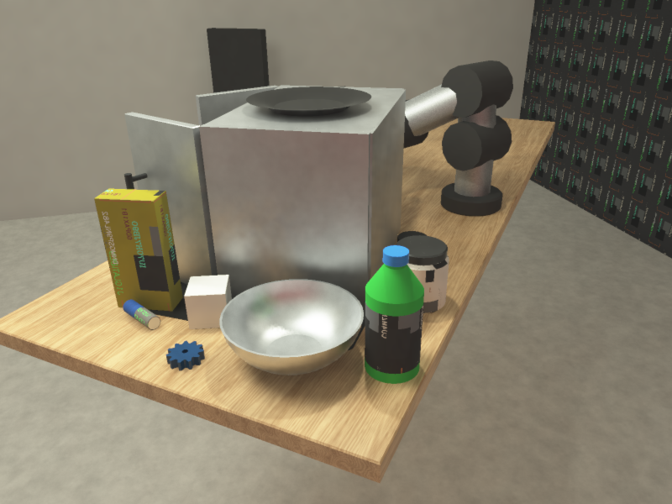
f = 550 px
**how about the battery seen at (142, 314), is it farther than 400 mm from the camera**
yes

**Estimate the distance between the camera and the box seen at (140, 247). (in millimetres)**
788 mm

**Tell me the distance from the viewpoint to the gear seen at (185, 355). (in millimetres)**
709 mm

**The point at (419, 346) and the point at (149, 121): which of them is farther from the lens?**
the point at (149, 121)

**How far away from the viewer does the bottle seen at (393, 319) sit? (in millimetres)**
633 mm

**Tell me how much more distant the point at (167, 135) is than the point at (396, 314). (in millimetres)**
156 mm

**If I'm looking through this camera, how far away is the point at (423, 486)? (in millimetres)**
1676 mm

